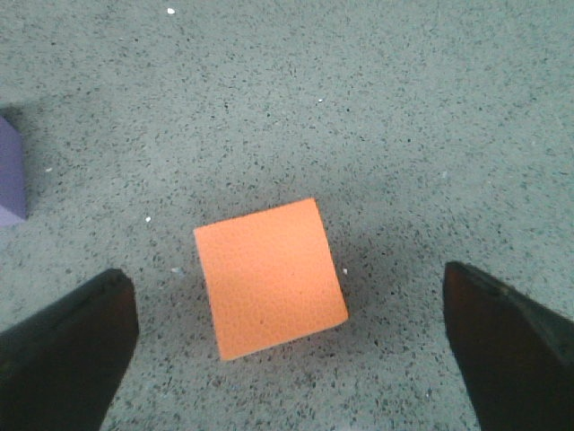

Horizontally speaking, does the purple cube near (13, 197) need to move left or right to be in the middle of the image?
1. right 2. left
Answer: 1. right
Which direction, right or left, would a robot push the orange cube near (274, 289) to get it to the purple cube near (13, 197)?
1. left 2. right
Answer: 1. left
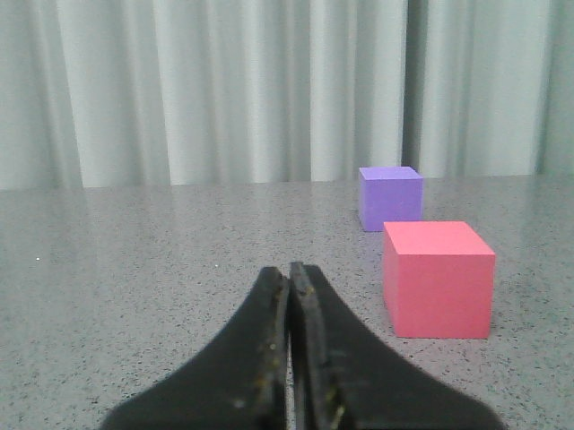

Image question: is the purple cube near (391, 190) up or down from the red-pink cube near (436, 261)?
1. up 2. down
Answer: 1. up
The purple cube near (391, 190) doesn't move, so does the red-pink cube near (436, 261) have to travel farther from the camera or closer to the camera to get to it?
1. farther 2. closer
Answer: 1. farther
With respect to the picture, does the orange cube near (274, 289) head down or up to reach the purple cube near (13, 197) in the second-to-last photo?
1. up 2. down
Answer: 1. up
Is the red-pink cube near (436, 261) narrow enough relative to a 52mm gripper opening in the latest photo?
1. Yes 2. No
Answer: 2. No
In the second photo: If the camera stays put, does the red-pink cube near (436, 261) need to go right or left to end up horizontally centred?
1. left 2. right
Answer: 1. left
